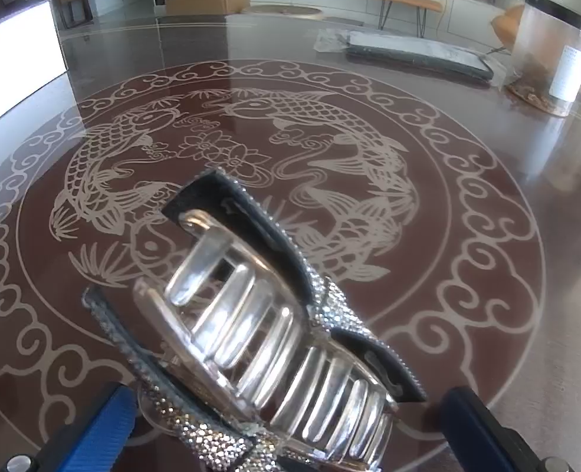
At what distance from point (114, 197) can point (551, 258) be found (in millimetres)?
233

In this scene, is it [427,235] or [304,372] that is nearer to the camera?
[304,372]

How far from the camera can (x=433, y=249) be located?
155 mm

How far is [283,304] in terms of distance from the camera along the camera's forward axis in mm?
83

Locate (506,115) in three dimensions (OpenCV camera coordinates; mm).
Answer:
(189, -113, 268)

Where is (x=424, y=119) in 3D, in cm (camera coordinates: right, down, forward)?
(9.5, -8.6, 24.1)

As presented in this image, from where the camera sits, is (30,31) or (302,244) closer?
(302,244)

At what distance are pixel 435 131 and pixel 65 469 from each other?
0.261m

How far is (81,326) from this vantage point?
126 millimetres

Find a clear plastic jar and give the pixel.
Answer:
[554, 52]

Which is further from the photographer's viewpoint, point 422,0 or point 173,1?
point 173,1

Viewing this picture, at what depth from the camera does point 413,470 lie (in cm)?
9.2

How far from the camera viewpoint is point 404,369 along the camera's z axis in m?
0.095

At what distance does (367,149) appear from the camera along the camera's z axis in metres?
0.208

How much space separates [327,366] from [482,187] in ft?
0.525

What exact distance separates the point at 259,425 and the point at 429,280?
101 mm

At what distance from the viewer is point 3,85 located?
0.273 m

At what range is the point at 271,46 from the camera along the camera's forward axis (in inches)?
13.72
